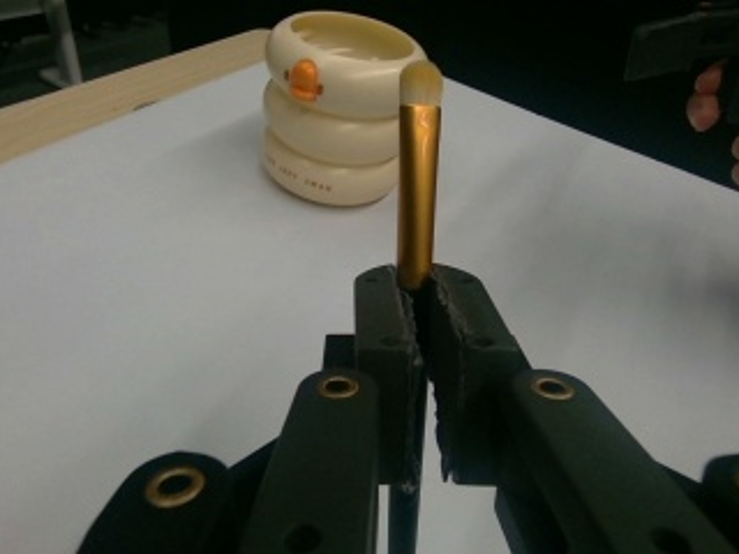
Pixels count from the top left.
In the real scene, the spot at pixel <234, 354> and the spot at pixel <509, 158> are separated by 306 millimetres, point to point.
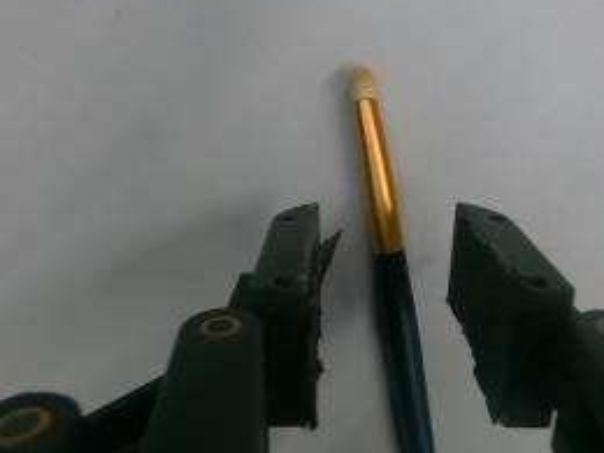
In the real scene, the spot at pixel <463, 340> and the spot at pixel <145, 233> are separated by 80 millimetres, point to point.
